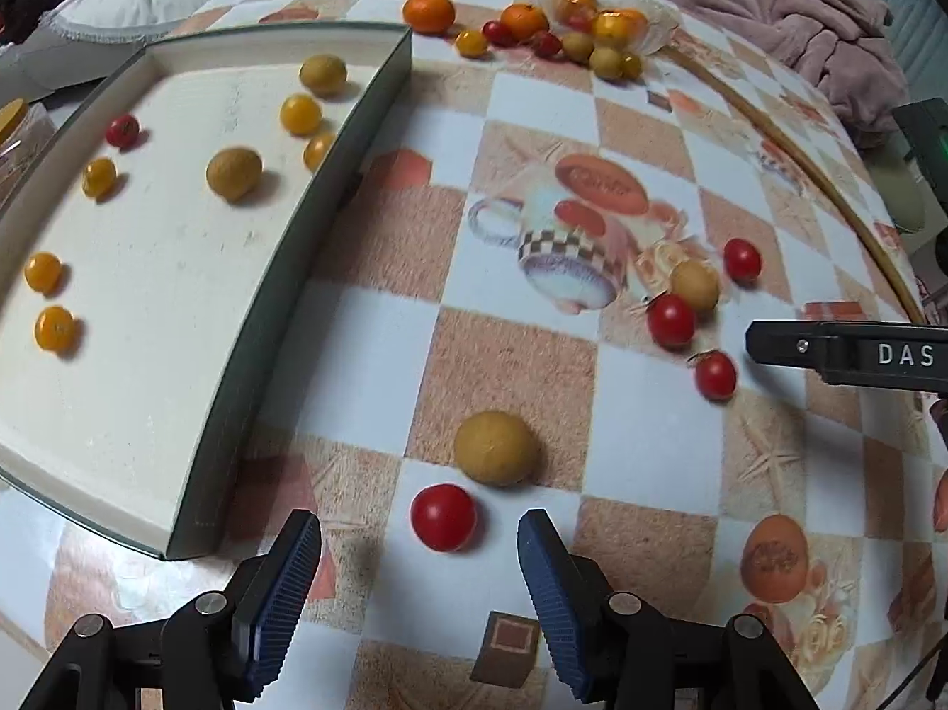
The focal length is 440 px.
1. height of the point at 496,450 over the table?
Its height is 1.9 centimeters.
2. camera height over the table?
It's 15.0 centimeters up.
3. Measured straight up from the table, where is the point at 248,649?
Its height is 7.3 centimeters.
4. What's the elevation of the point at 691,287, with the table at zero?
It's 1.9 centimeters up.
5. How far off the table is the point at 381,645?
It's 0.0 centimeters up.
